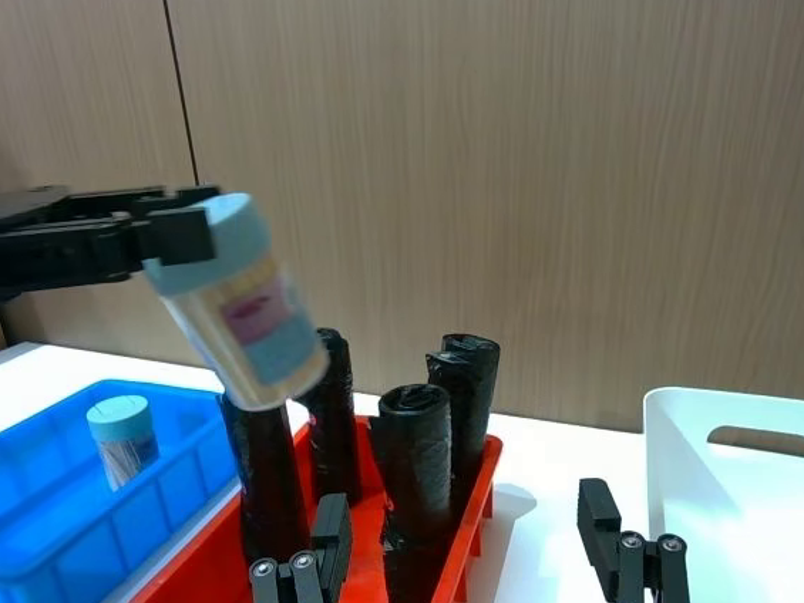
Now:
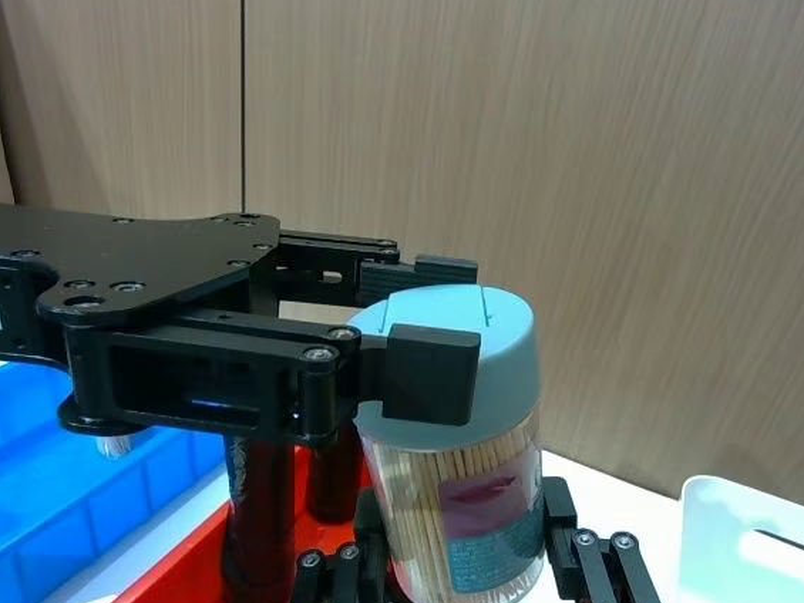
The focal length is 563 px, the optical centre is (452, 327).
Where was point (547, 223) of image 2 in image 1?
[483, 208]
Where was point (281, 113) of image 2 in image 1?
[230, 162]
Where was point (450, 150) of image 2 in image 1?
[385, 162]
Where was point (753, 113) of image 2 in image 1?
[632, 73]
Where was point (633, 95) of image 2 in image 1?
[530, 80]
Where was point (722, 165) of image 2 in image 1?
[618, 123]
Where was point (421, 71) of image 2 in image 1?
[347, 99]
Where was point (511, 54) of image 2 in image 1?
[420, 68]
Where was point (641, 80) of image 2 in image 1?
[533, 66]
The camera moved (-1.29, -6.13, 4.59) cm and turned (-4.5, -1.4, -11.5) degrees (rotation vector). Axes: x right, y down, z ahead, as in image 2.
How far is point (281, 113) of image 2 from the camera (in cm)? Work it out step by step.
Same point in image 1: (230, 162)
Lens distortion: small
Without the rotation = (230, 162) rotated by (4.5, 1.4, 11.5) degrees = (282, 74)
Shift in y = 74 - 113 = -39 px
Pixels from centre = 74 - 327 = -253 px
Depth = (focal length · move down - pixels from centre · move ahead) / shift = (563 · (-6.13) - (-253) · 4.59) / (-39) = (-3451.19 - (-1161.27)) / (-39) = -2289.92 / (-39) = 58.7 cm
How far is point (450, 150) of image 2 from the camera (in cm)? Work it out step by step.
Same point in image 1: (385, 162)
Lens distortion: small
Without the rotation = (385, 162) rotated by (4.5, 1.4, 11.5) degrees = (437, 104)
Shift in y = 104 - 150 = -46 px
Pixels from centre = 104 - 327 = -223 px
Depth = (focal length · move down - pixels from centre · move ahead) / shift = (563 · (-6.13) - (-223) · 4.59) / (-46) = (-3451.19 - (-1023.57)) / (-46) = -2427.62 / (-46) = 52.8 cm
